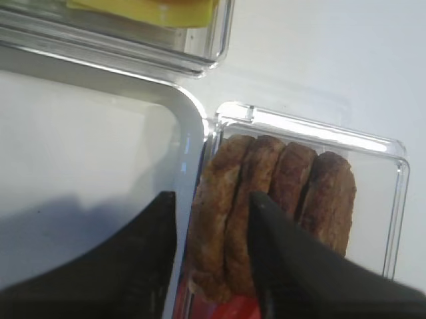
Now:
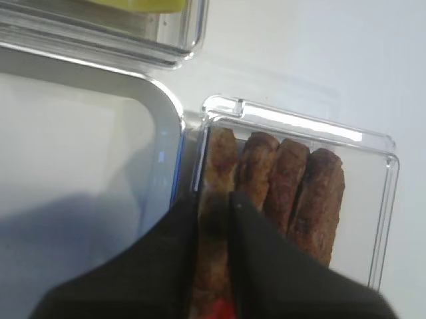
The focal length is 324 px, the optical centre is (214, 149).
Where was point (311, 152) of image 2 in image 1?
[318, 155]
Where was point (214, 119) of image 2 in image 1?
[227, 124]
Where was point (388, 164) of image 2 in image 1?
[399, 168]
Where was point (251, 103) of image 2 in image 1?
[262, 109]
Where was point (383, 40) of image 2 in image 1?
[393, 50]
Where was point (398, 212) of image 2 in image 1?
[413, 218]
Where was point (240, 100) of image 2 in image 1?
[251, 107]
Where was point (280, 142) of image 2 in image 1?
[286, 145]
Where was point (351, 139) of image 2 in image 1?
[360, 144]
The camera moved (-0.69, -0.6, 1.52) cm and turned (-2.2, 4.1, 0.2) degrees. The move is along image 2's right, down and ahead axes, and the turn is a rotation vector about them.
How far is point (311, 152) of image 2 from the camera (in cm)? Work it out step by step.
Same point in image 1: (318, 155)
Lens distortion: small
Without the rotation = (318, 155) rotated by (2.2, -4.1, -0.2) degrees = (293, 142)
Disparity in x = 293 − 311 = -18 px
Pixels from centre = 293 − 214 = 79 px
Depth = (focal length × move right − pixels from centre × move ahead) / disparity = (324 × (-0.69) − 79 × 1.52) / (-18) = (-223.56 − 120.08) / (-18) = -343.64 / (-18) = 19.1 cm
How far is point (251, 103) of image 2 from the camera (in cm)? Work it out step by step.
Same point in image 1: (262, 109)
Lens distortion: small
Without the rotation = (262, 109) rotated by (2.2, -4.1, -0.2) degrees = (239, 97)
Disparity in x = 239 − 251 = -12 px
Pixels from centre = 239 − 214 = 25 px
Depth = (focal length × move right − pixels from centre × move ahead) / disparity = (324 × (-0.69) − 25 × 1.52) / (-12) = (-223.56 − 38) / (-12) = -261.56 / (-12) = 21.8 cm
